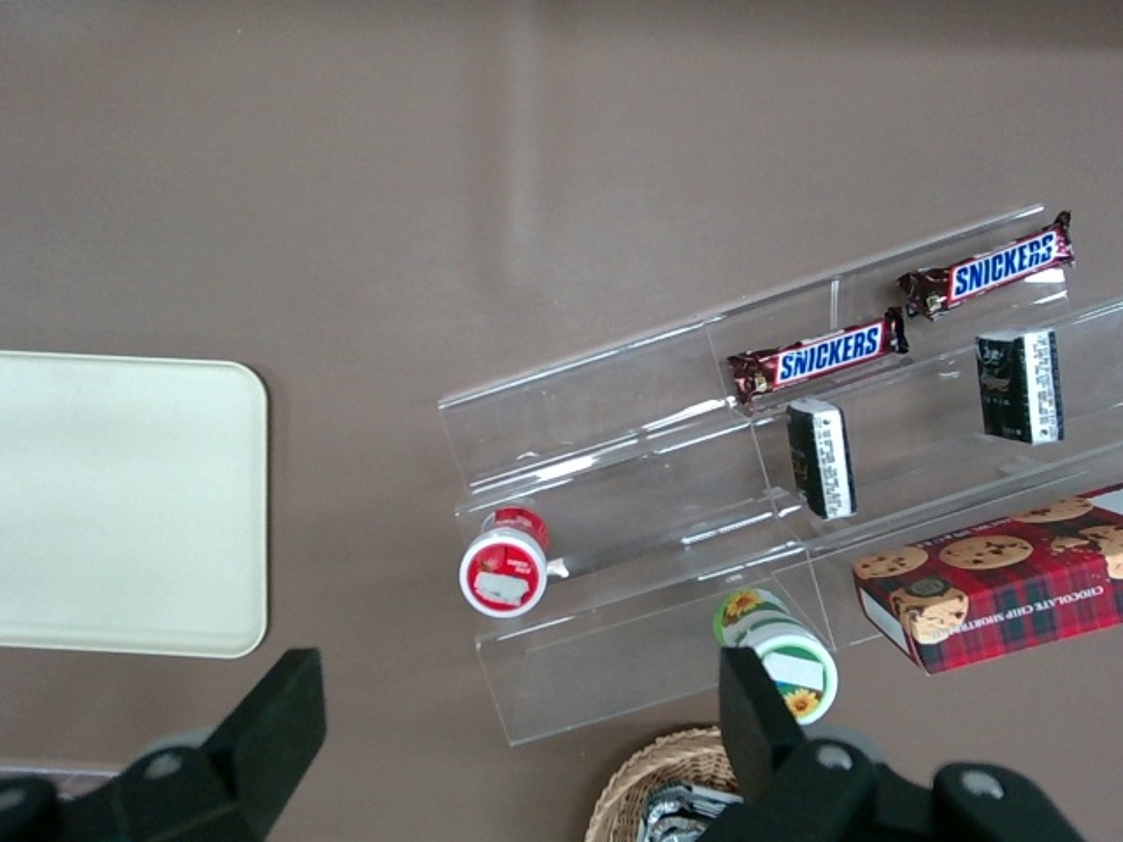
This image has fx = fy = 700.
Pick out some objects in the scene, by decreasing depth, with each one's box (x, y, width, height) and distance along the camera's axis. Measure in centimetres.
wicker basket: [584, 726, 153, 116]; 60.5 cm
clear plastic organizer: [440, 205, 678, 539]; 58.9 cm
chocolate bar: [726, 307, 183, 98]; 50.8 cm
small black box: [788, 398, 68, 121]; 43.6 cm
red white bottle: [460, 507, 89, 110]; 43.0 cm
small black box: [976, 330, 87, 114]; 42.7 cm

